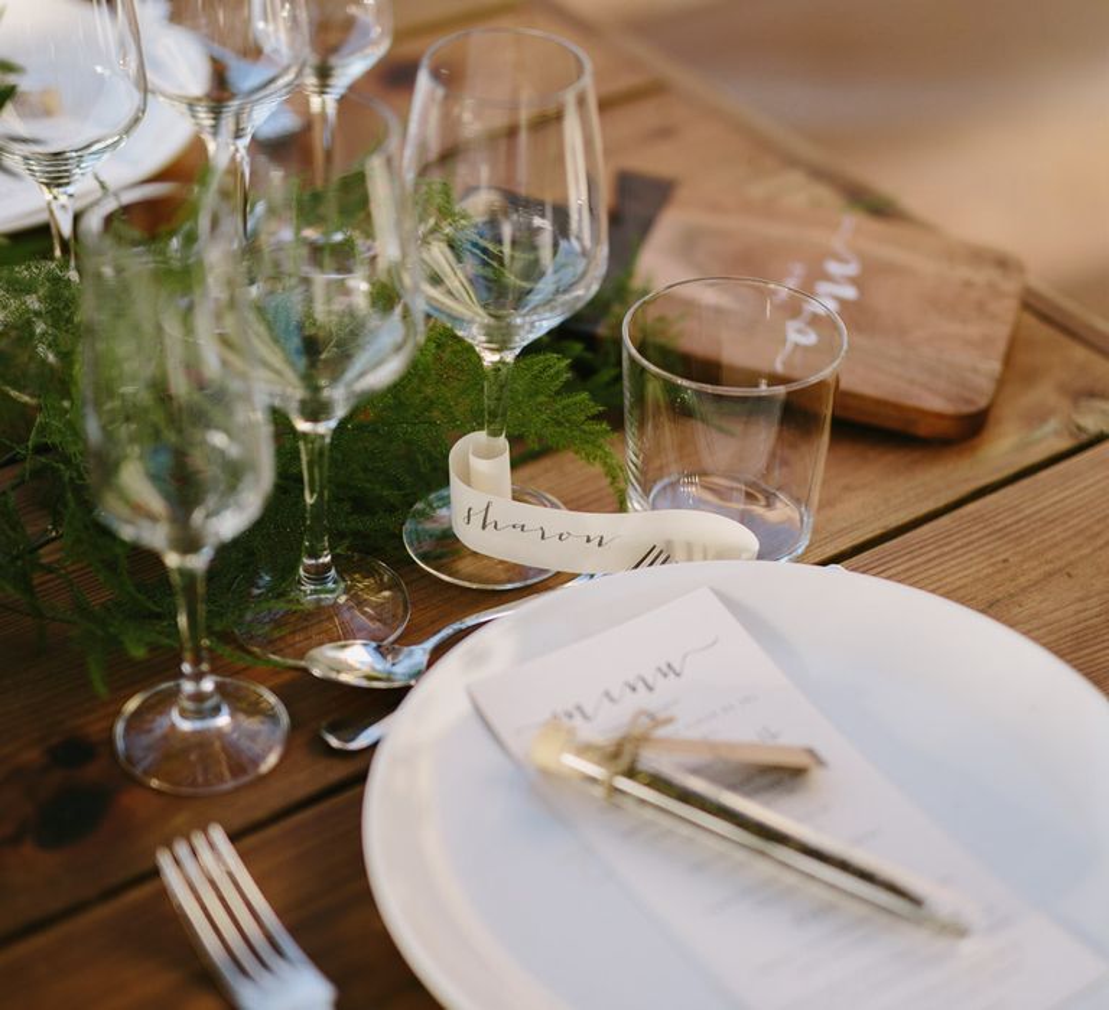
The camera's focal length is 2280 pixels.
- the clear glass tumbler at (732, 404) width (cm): 7
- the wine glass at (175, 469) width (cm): 5
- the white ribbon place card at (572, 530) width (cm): 2
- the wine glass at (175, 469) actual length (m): 0.18
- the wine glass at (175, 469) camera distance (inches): 26
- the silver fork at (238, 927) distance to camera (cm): 67
